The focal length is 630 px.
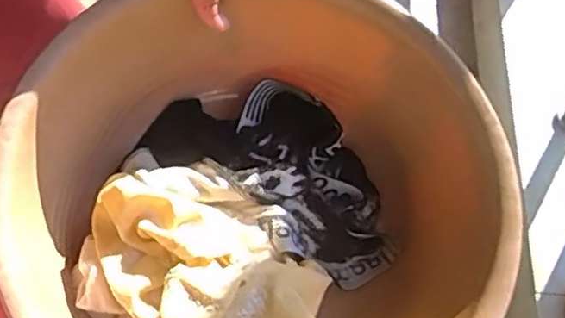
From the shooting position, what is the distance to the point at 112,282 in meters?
0.431

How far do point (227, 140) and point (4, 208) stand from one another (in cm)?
20.4

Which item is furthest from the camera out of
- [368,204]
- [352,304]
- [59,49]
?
[352,304]

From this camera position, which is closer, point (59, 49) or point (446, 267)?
point (59, 49)

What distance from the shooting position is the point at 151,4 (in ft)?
1.623

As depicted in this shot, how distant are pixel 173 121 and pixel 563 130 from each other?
3.027 feet

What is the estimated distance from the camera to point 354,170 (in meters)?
0.562

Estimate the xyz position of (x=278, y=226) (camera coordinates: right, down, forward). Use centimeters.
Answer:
(-0.4, 5.3, 49.5)

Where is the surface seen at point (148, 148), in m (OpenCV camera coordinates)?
(-0.116, -0.009, 0.538)

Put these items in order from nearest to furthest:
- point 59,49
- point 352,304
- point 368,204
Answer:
point 59,49, point 368,204, point 352,304

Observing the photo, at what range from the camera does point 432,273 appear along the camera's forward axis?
0.584 meters

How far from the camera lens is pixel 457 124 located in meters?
0.499

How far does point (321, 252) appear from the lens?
20.80 inches

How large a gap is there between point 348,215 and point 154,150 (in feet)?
0.577

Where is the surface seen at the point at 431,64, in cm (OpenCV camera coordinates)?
(11.0, -7.0, 49.4)

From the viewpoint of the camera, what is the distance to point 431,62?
0.494 meters

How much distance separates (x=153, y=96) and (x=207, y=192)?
0.416 feet

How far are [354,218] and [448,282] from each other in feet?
0.358

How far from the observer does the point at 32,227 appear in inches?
17.36

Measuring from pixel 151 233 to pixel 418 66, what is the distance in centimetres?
23.9

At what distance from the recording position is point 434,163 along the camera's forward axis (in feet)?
1.780

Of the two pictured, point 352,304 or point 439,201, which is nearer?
point 439,201
